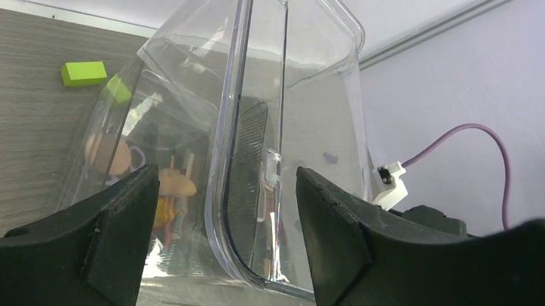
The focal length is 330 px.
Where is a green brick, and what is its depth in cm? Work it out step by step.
Position in the image: (81, 74)
Endpoints: (61, 75), (105, 73)
Span in pixels = sqrt((105 - 61)^2 + (75 - 73)^2) = 44 px
Actual span ≈ 5.5 cm
Distance from the camera = focal length * actual span / span in pixels = 330 * 5.5 / 44 = 41.2 cm
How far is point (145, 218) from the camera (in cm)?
12.6
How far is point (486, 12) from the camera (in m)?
0.795
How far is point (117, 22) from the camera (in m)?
0.518
